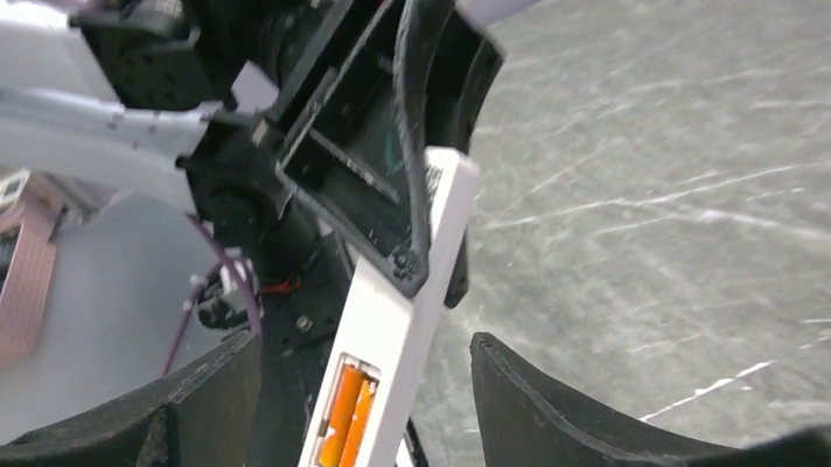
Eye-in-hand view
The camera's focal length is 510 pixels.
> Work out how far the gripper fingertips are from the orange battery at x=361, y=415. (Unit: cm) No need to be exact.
Roughly 6 cm
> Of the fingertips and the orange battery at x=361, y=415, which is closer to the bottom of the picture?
The orange battery at x=361, y=415
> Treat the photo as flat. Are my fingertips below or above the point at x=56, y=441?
Above
